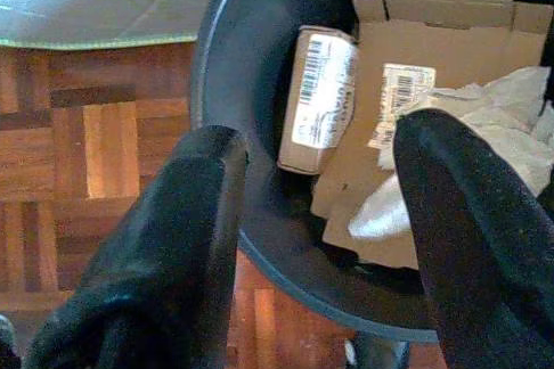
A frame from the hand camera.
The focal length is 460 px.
From the image, the width of the barcode label at 324,111 is estimated at 5.0 cm.
The estimate for the length of the barcode label at 324,111 is 9.8 cm.
The camera depth at the white tissue at 502,111 is 36.8 cm.
From where the picture was taken, the barcode label at 324,111 is about 40.5 cm away.
